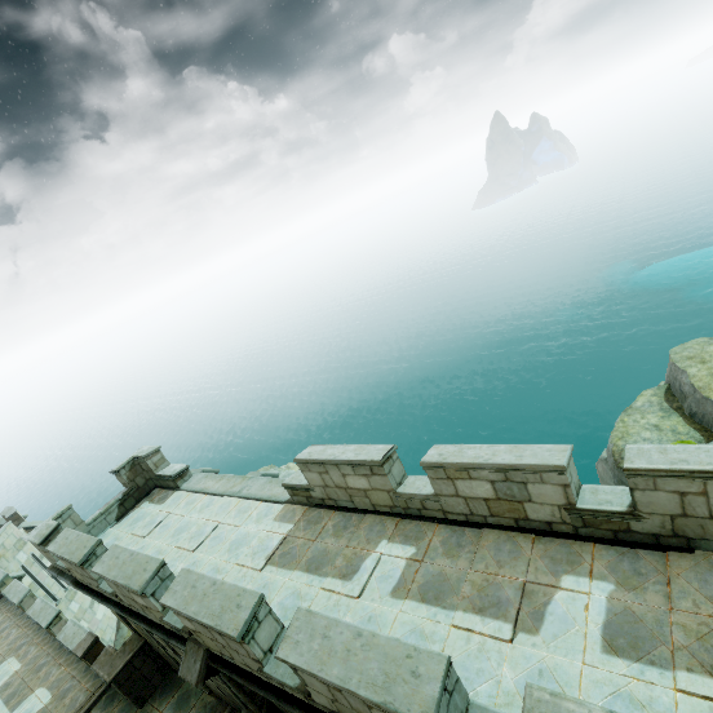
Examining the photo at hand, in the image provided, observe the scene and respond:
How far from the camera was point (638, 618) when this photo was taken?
16.2ft

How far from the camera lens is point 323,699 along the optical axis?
5.21 m

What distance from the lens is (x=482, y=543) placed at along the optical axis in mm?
6824

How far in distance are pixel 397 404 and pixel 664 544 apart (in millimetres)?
63800

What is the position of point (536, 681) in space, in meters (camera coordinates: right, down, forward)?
(2.16, 3.90, 4.80)

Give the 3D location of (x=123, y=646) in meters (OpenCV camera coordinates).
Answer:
(-7.10, 8.91, 12.59)

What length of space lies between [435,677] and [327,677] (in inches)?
51.8

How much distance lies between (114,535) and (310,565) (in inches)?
314

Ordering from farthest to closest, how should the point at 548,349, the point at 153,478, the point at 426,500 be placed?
the point at 548,349 > the point at 153,478 > the point at 426,500

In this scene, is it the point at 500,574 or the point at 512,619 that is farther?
the point at 500,574

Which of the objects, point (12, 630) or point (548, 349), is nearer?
point (12, 630)

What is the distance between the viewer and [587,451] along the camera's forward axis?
54.4 meters

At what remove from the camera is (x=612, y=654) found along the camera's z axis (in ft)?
15.5

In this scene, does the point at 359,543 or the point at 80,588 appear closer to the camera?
the point at 359,543

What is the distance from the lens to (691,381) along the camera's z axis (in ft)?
44.2

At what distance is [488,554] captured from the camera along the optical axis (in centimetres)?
658

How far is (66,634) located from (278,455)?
200 feet

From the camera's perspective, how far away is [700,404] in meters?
13.0

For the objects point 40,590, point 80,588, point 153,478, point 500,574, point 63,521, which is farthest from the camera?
point 40,590

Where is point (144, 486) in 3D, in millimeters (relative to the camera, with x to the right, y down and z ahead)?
(-7241, 4492, 14199)

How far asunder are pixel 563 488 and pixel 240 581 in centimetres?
658

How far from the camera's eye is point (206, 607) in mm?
6355

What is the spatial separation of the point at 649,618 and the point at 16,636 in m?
25.2
